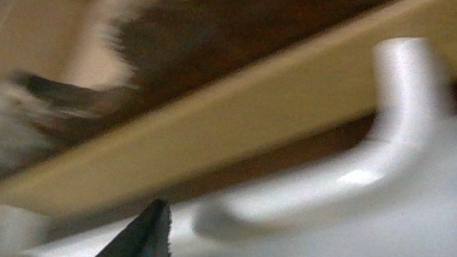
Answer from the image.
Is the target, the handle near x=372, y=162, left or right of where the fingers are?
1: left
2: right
2
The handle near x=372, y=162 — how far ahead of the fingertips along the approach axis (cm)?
1.0 centimetres
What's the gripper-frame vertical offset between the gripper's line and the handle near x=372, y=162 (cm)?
up by 0.3 centimetres
